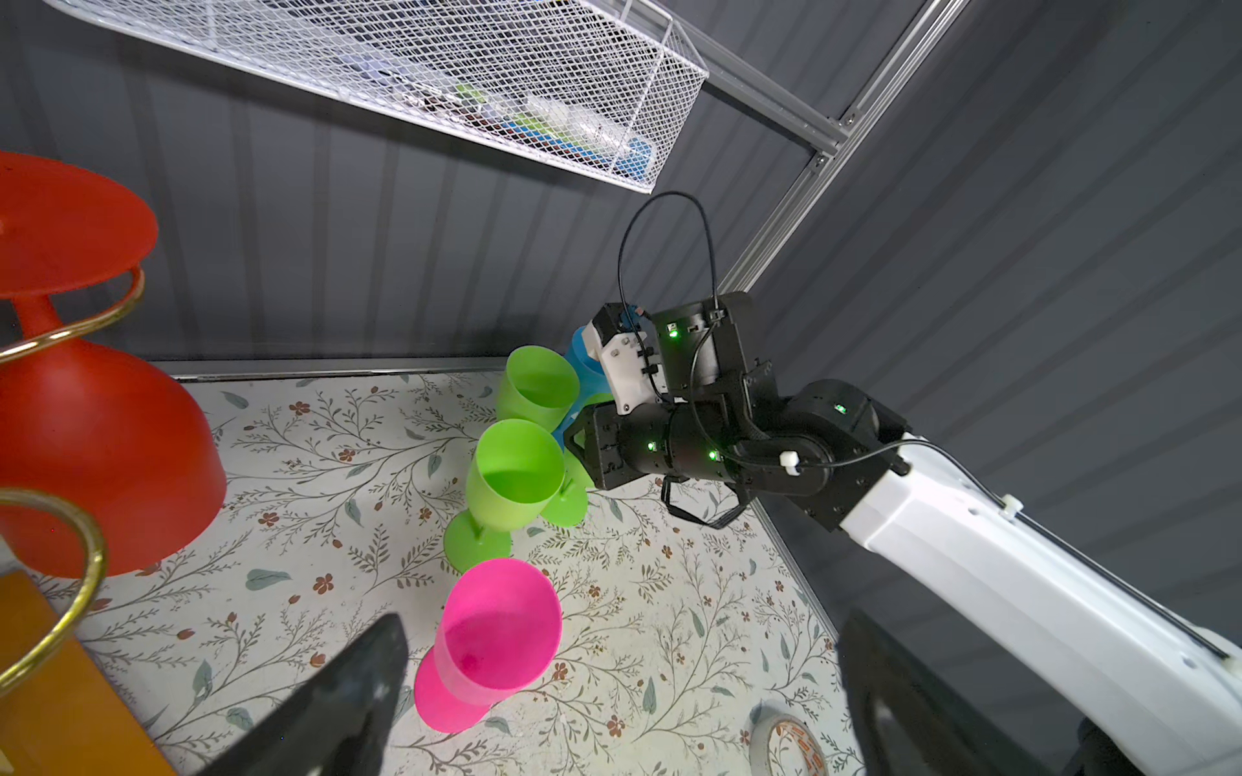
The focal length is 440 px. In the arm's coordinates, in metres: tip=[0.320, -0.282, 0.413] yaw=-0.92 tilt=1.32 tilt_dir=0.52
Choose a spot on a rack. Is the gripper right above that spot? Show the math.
Rack: at (541, 79)
Going straight down, the gripper lands: below the image
Gap right in the image ≈ -0.071 m
Gap up in the image ≈ 0.414 m
Image right, in the arm's axes = (cos(yaw), sin(yaw)) = (cos(-0.92), sin(-0.92)) = (0.606, -0.796)
Image up, in the arm's axes = (-sin(yaw), cos(yaw)) = (0.796, 0.606)
Move = gap right × image right + gap up × image up = -0.071 × (0.606, -0.796) + 0.414 × (0.796, 0.606) = (0.287, 0.307) m
New position = tip + move = (0.320, -0.282) + (0.287, 0.307) = (0.607, 0.025) m
Distance to move = √(0.287² + 0.307²) = 0.420 m
Lined up (within 0.02 m)? 0.420 ≥ 0.02, so no
